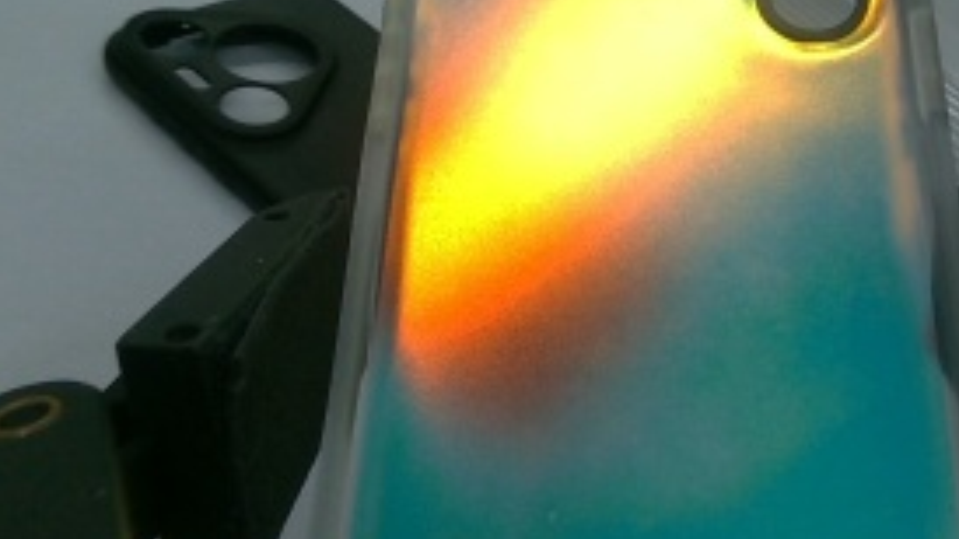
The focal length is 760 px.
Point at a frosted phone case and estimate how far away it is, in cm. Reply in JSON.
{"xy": [652, 432], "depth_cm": 7.8}
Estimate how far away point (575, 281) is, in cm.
8.3
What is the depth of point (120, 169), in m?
0.194
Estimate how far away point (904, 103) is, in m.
0.085
